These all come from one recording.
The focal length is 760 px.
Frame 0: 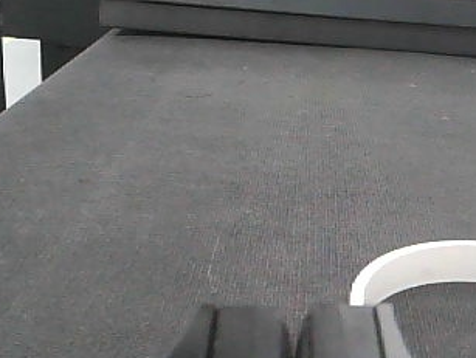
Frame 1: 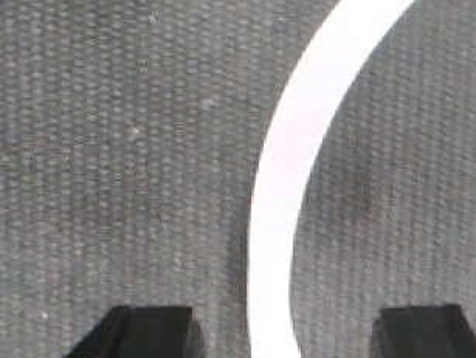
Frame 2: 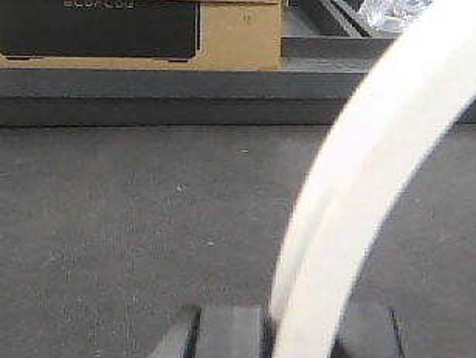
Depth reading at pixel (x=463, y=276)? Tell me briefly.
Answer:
0.718 m.
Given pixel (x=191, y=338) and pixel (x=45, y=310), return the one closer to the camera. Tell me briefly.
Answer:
It's pixel (x=191, y=338).
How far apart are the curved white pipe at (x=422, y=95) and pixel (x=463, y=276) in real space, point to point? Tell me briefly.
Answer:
roughly 0.668 m
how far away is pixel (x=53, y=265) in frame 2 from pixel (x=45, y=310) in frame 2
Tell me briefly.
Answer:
They're about 0.065 m apart.
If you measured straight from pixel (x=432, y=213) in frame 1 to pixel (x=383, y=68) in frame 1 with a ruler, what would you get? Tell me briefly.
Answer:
About 0.032 m.
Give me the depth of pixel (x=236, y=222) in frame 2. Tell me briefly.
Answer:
Pixel (x=236, y=222) in frame 2 sits about 0.776 m away.
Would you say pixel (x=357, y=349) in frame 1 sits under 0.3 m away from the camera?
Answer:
Yes
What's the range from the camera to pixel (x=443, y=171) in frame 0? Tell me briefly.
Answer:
Around 0.612 m.
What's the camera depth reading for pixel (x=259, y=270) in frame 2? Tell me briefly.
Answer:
0.702 m from the camera.
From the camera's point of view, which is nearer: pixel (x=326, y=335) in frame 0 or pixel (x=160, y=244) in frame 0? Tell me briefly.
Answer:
The nearer one is pixel (x=326, y=335) in frame 0.
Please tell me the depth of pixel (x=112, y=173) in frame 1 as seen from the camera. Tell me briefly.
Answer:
Depth: 0.157 m.
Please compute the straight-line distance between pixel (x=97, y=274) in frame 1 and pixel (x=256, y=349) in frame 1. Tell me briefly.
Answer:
They're about 0.038 m apart.
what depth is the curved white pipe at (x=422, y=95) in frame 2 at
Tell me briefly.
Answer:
It's about 0.087 m away.
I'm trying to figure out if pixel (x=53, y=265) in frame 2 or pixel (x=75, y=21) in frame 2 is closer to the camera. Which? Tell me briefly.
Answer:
Closer: pixel (x=53, y=265) in frame 2
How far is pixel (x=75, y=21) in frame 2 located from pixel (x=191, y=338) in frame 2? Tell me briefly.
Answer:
Approximately 0.863 m.
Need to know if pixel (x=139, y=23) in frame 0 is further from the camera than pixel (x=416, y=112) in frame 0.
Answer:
Yes
